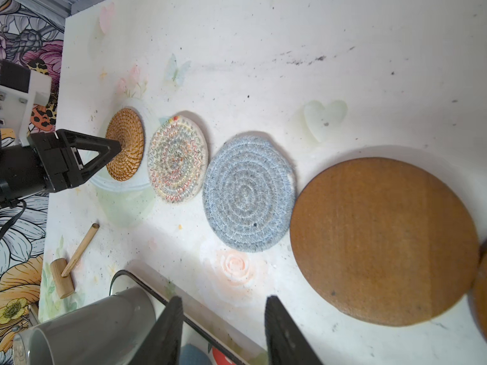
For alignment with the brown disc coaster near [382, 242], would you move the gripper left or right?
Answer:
right
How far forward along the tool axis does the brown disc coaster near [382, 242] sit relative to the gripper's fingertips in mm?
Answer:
53
